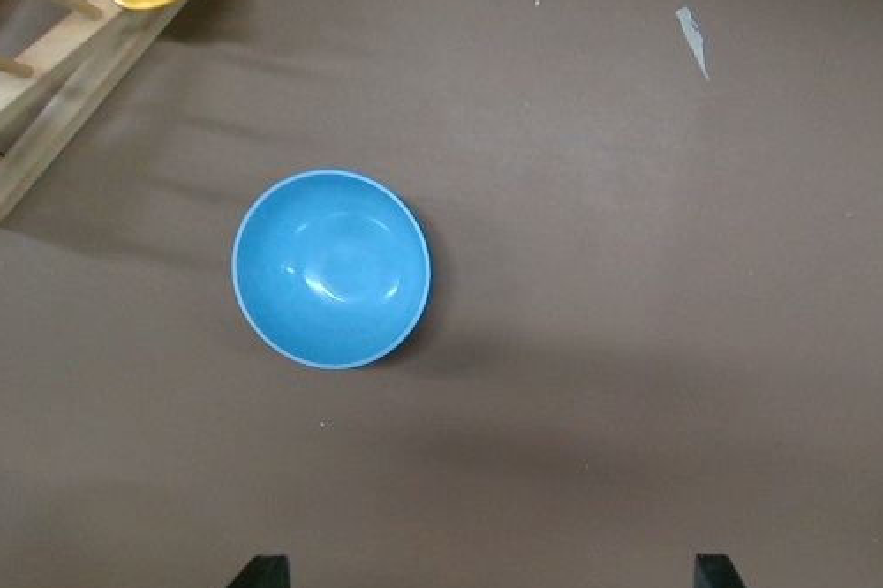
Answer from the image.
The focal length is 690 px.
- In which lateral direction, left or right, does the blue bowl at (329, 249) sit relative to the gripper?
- Left
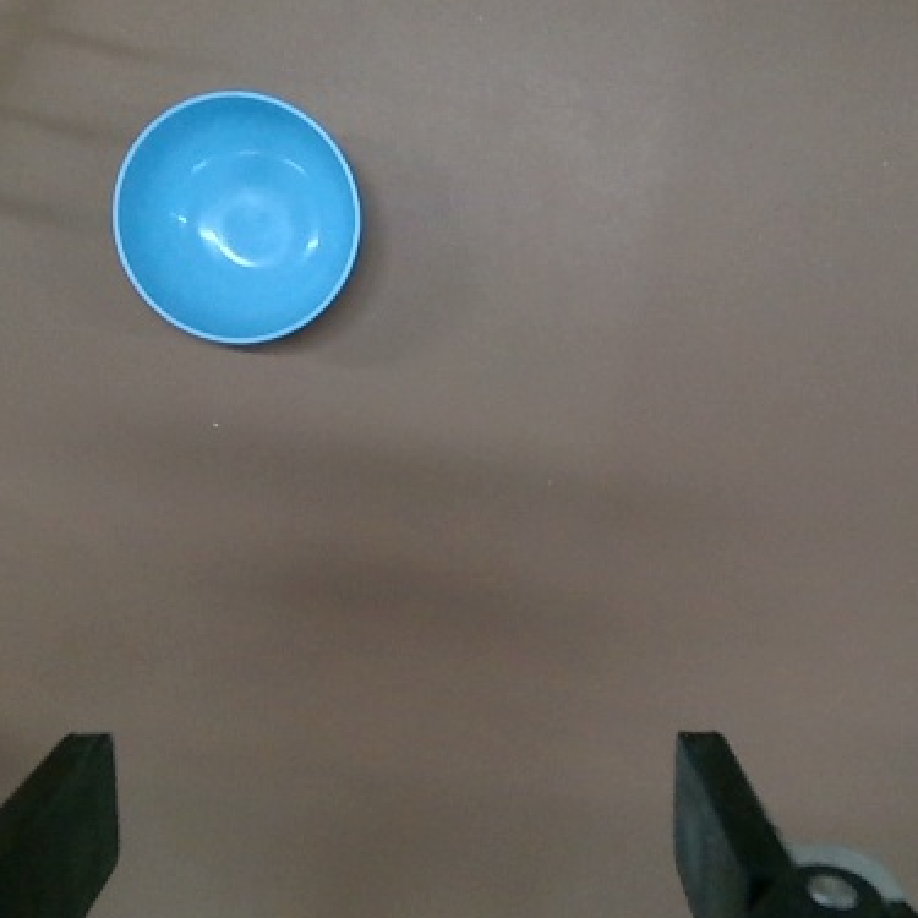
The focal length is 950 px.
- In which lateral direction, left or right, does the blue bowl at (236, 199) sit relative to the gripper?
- Left
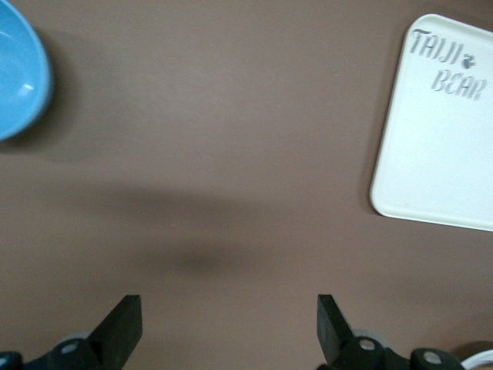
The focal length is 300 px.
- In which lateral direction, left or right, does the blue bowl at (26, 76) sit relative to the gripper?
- Left
